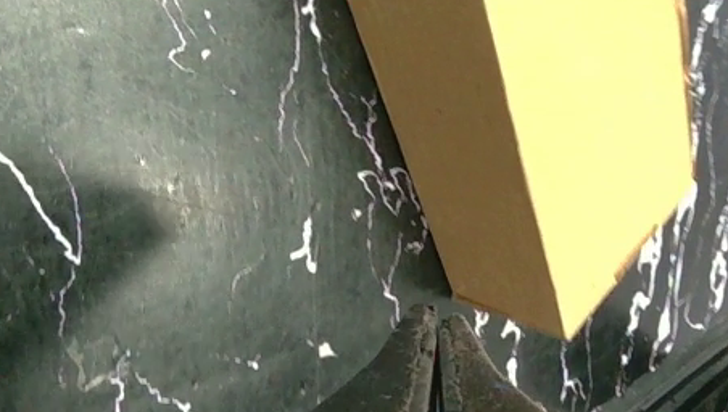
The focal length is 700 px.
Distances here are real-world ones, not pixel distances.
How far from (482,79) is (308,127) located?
0.052m

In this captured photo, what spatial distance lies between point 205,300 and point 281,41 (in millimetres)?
70

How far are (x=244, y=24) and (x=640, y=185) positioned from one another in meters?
0.136

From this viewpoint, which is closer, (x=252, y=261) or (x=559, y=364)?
(x=252, y=261)

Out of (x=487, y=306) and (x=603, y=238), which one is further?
(x=487, y=306)

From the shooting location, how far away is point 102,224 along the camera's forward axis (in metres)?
0.165

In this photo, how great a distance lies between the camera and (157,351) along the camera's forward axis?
0.587 feet

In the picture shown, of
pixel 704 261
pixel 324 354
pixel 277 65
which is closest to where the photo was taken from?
pixel 277 65

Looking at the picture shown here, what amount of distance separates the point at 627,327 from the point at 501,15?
0.242 metres

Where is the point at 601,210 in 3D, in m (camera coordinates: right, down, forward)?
(0.074, 0.001, 0.211)

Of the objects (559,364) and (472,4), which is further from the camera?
(559,364)

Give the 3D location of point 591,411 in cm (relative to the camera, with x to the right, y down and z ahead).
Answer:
(11.8, 10.6, 34.3)

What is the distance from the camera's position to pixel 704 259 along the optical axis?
1.337ft

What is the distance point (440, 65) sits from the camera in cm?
18.3

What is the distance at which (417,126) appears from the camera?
206 millimetres

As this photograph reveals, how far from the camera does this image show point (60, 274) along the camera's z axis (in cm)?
16.1

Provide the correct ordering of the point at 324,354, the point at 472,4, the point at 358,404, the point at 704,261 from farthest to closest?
the point at 704,261 > the point at 324,354 > the point at 472,4 > the point at 358,404

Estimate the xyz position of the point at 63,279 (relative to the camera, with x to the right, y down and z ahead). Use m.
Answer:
(-0.066, 0.016, 0.161)

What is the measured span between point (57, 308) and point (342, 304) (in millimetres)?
83

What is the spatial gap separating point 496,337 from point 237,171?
0.457 feet

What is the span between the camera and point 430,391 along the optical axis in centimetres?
11.0

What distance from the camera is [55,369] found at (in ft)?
0.536

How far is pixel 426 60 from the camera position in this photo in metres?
0.187
